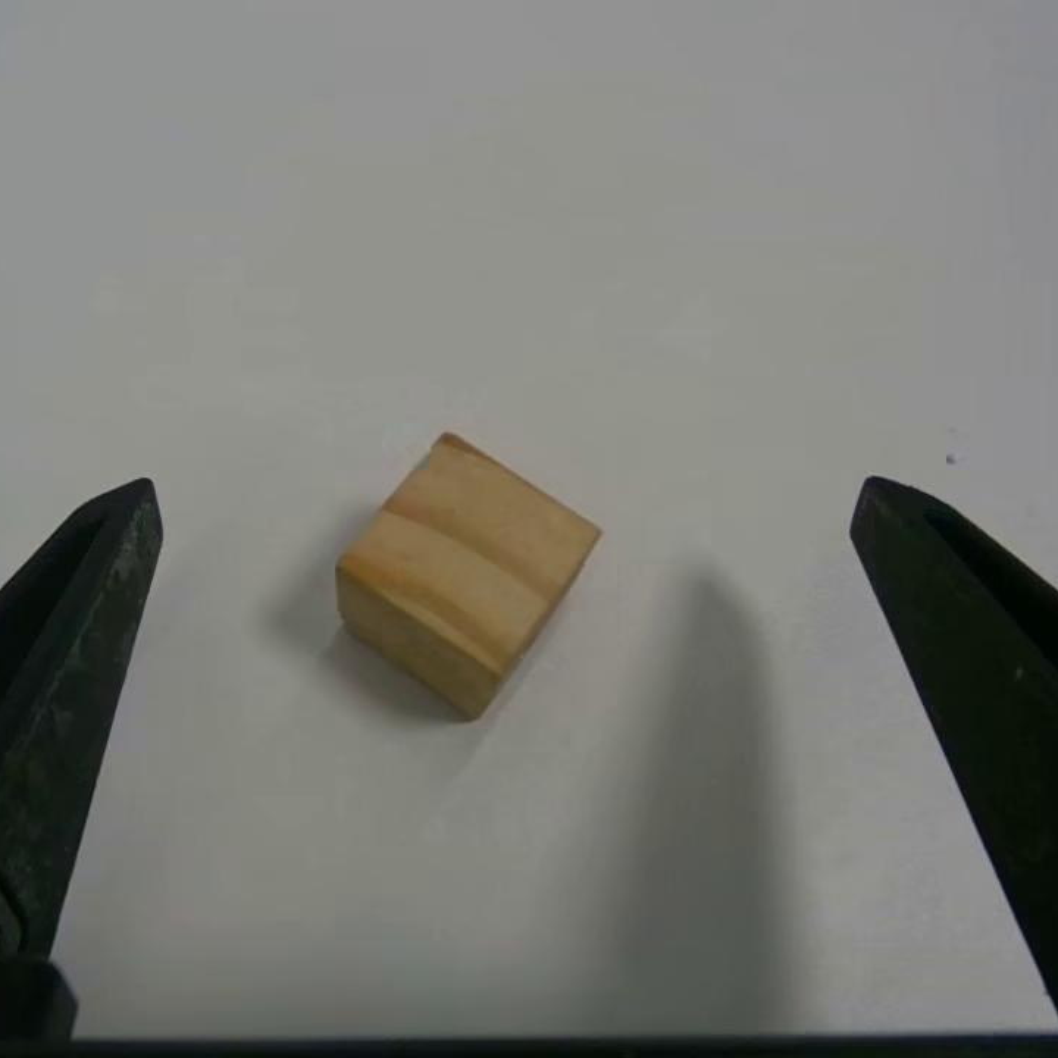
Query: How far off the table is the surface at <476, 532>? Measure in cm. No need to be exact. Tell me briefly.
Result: It's 3 cm up.
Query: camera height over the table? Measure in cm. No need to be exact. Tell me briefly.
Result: The camera is at 14 cm.
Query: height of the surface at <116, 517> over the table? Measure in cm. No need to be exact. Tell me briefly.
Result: Its height is 4 cm.
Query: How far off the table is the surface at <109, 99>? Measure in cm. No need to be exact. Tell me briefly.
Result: It's 0 cm up.
